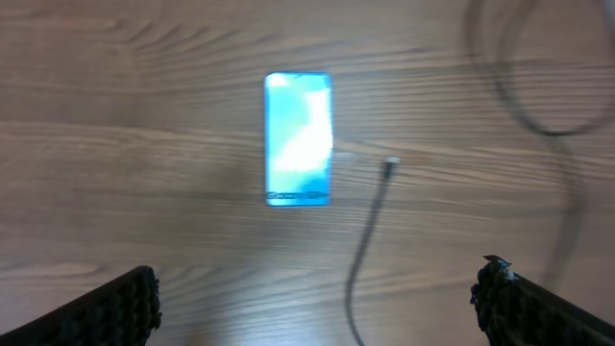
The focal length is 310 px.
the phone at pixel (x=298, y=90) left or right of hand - left
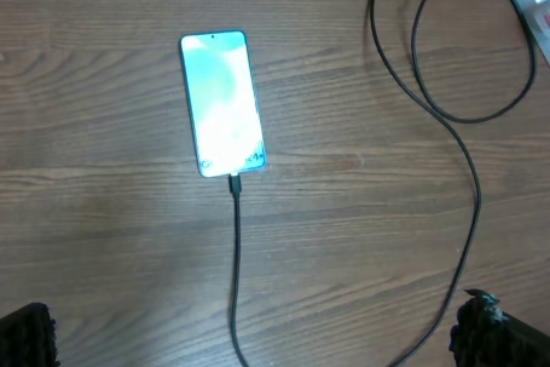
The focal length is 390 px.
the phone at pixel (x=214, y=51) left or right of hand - left
